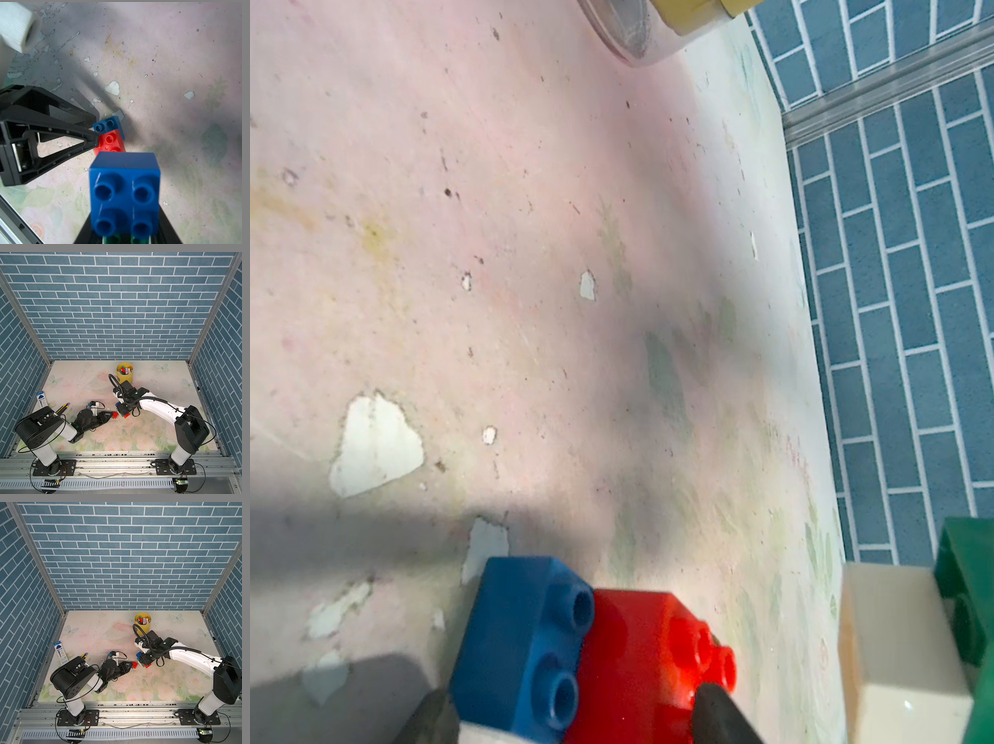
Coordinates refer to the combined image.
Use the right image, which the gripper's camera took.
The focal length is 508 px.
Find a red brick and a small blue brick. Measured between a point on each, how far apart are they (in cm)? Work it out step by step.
Red brick: at (637, 679), depth ≈ 9.7 cm
Small blue brick: at (523, 649), depth ≈ 9.5 cm
Difference in the image plane ≈ 2.2 cm
Depth difference = 9.7 − 9.5 = 0.2 cm
Total distance = √(difference in the image plane² + depth difference²) = √(2.2² + 0.2²) = 2.2 cm
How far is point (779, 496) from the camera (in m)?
0.355
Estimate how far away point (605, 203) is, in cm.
18.6
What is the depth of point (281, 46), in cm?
8.9
